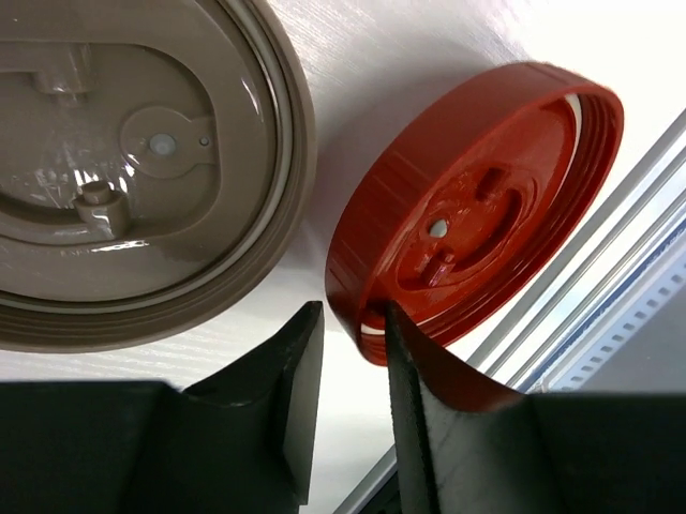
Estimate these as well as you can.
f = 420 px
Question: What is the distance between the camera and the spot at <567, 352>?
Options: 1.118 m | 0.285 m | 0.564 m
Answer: 0.285 m

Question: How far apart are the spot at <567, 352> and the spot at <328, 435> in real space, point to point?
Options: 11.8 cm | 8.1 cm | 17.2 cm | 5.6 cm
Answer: 17.2 cm

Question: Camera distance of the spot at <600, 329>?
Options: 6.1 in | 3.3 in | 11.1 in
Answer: 11.1 in

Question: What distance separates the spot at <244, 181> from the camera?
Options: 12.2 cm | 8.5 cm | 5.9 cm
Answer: 12.2 cm

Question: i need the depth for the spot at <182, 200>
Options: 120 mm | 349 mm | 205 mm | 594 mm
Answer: 120 mm

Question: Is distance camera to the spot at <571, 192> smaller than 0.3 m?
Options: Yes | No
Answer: Yes

